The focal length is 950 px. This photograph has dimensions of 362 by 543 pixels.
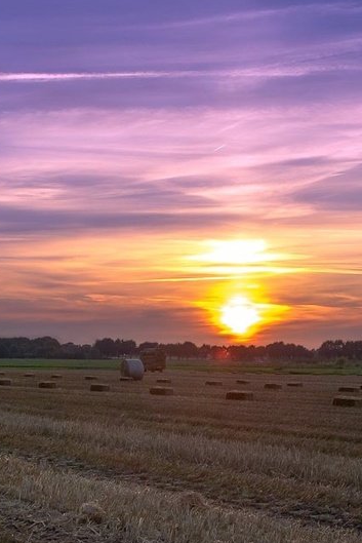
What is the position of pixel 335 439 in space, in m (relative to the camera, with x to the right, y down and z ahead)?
(2.79, 3.04, 16.95)

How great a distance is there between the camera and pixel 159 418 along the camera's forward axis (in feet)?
66.6

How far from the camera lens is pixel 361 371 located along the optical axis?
6095cm

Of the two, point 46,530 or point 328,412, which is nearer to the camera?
point 46,530

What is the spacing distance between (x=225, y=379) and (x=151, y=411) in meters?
20.1

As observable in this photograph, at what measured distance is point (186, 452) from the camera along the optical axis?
1428cm

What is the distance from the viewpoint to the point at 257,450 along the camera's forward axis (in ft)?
48.2

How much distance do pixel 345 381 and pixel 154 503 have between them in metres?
33.5

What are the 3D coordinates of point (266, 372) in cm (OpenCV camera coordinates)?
(511, 606, 5680)

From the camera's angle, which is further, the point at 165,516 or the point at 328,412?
the point at 328,412

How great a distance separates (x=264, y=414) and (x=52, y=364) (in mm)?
50311

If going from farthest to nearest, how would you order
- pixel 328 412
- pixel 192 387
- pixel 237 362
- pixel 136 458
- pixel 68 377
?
1. pixel 237 362
2. pixel 68 377
3. pixel 192 387
4. pixel 328 412
5. pixel 136 458

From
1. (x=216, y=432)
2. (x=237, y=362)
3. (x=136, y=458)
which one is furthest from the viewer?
(x=237, y=362)

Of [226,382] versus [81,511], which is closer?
[81,511]

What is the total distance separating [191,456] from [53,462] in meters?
2.00

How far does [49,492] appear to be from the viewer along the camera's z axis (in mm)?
10171

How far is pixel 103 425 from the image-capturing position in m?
18.3

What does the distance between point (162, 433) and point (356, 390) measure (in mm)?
17539

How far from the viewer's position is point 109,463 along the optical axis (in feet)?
43.4

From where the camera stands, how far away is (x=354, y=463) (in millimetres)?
13320

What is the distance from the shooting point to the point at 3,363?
7182 cm

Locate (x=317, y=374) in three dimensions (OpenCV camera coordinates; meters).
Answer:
(7.71, 5.82, 53.26)

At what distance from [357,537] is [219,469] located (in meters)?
4.22
